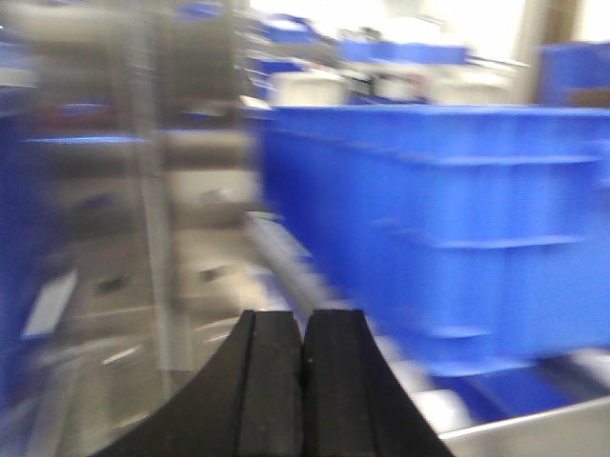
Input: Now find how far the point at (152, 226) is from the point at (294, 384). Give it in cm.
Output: 20.8
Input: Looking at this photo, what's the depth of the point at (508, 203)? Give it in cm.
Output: 27.5
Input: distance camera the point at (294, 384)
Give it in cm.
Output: 8.2
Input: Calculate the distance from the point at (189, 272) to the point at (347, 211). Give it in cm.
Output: 15.1
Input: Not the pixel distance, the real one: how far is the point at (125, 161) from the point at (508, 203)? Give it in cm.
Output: 21.9
